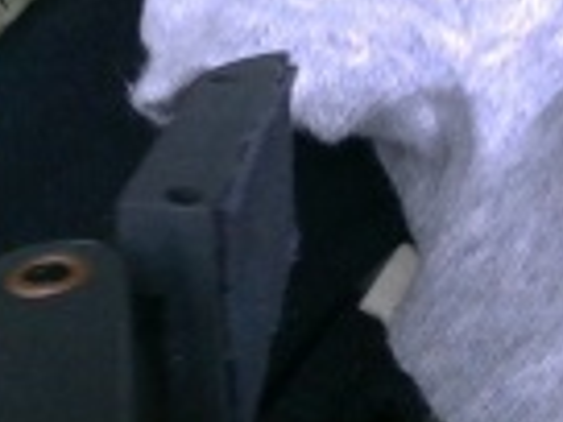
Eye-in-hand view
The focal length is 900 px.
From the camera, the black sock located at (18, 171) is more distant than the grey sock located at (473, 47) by 5.3 cm.
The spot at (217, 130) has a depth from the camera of 8.8 cm.
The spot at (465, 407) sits 11.1 cm from the camera.
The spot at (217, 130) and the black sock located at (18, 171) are 7.9 cm apart.
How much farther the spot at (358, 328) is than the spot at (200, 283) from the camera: 5.7 cm.
